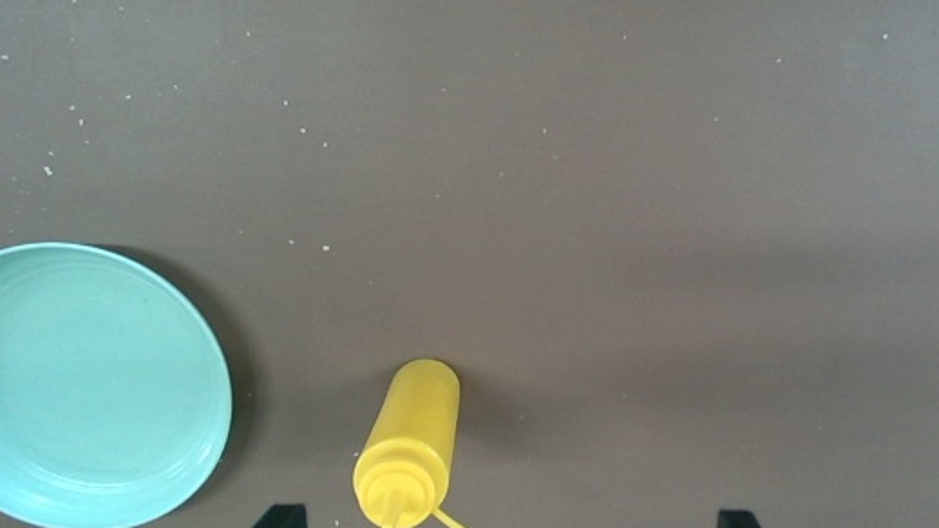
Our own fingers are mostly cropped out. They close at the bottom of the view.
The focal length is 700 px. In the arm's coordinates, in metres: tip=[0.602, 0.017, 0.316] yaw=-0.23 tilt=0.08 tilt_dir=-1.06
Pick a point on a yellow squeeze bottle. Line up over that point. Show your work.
Yellow squeeze bottle: at (402, 471)
Going straight down, the gripper lands at: (520, 279)
Offset right in the image: about -0.060 m
Offset up in the image: about -0.069 m
Image right, in the arm's axes = (cos(yaw), sin(yaw)) = (cos(-0.23), sin(-0.23)) = (0.974, -0.228)
Image up, in the arm's axes = (-sin(yaw), cos(yaw)) = (0.228, 0.974)
Move = offset right * image right + offset up * image up = -0.060 * (0.974, -0.228) + (-0.069) * (0.228, 0.974) = (-0.074, -0.054) m
Target = tip + move = (0.602, 0.017) + (-0.074, -0.054) = (0.528, -0.037) m
Length of the move = sqrt((-0.074)^2 + (-0.054)^2) = 0.092 m
Lined up before the move (within 0.02 m)? 0.092 >= 0.02, so no
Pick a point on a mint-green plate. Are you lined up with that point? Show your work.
Mint-green plate: at (104, 367)
Going straight down, the gripper lands at: (520, 279)
Offset right in the image: about -0.281 m
Offset up in the image: about -0.055 m
Image right, in the arm's axes = (cos(yaw), sin(yaw)) = (cos(-0.23), sin(-0.23)) = (0.974, -0.228)
Image up, in the arm's axes = (-sin(yaw), cos(yaw)) = (0.228, 0.974)
Move = offset right * image right + offset up * image up = -0.281 * (0.974, -0.228) + (-0.055) * (0.228, 0.974) = (-0.286, 0.010) m
Target = tip + move = (0.602, 0.017) + (-0.286, 0.010) = (0.316, 0.027) m
Length of the move = sqrt((-0.286)^2 + 0.010^2) = 0.286 m
Lined up (within 0.02 m)? 0.286 >= 0.02, so no
